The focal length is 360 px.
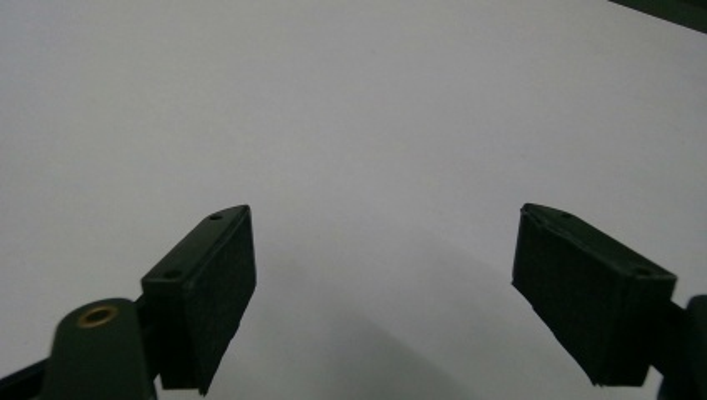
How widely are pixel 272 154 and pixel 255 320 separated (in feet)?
0.270

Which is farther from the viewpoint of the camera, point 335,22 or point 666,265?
point 335,22

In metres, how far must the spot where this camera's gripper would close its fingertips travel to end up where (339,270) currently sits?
0.041

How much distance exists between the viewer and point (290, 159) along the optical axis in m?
0.178

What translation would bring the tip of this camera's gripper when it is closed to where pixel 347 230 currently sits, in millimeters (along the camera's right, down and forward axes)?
(-11, 5, 45)

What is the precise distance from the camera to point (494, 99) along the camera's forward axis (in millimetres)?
228

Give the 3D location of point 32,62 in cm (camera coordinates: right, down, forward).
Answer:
(-17.5, -7.6, 19.7)

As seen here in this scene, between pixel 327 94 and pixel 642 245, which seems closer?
pixel 642 245

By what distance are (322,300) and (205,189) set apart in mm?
73

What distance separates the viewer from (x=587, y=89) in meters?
0.249

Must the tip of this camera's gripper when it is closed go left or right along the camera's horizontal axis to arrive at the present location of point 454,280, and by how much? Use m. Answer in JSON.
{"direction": "right", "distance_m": 0.033}

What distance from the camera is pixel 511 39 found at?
0.281 m

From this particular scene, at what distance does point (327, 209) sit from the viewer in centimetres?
16.2

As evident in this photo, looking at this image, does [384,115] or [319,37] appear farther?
[319,37]

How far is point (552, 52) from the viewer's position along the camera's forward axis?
275 mm

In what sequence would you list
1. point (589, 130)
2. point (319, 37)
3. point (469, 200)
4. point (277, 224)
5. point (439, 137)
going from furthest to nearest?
point (319, 37) > point (589, 130) > point (439, 137) > point (469, 200) > point (277, 224)

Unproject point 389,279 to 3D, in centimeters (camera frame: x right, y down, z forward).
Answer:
(1.5, 3.1, 14.6)

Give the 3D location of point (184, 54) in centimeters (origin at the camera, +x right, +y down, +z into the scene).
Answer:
(-10.2, -9.0, 21.9)

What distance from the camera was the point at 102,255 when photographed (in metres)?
0.137

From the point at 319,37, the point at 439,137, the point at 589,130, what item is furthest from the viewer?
the point at 319,37

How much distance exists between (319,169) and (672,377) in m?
0.142

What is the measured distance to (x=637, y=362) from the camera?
2.71 inches

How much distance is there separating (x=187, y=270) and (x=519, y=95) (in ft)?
0.764

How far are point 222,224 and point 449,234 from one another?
0.352 feet

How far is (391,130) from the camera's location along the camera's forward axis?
199 millimetres

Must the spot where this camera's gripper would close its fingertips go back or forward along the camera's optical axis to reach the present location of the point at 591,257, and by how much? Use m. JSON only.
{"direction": "back", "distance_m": 0.041}

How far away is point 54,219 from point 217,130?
0.078 meters
